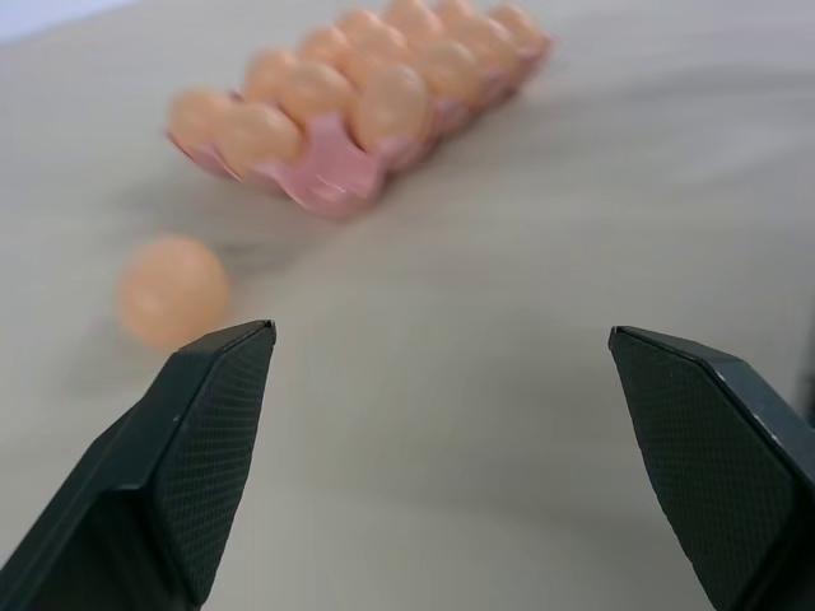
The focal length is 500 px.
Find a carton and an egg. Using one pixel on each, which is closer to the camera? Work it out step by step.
Carton: pixel (317, 185), depth ≈ 23.9 cm
Egg: pixel (172, 290), depth ≈ 17.6 cm
Depths: 17.6 < 23.9
Closer to the camera: egg
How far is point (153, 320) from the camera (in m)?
0.174
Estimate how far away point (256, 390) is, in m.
0.091
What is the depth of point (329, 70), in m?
0.252
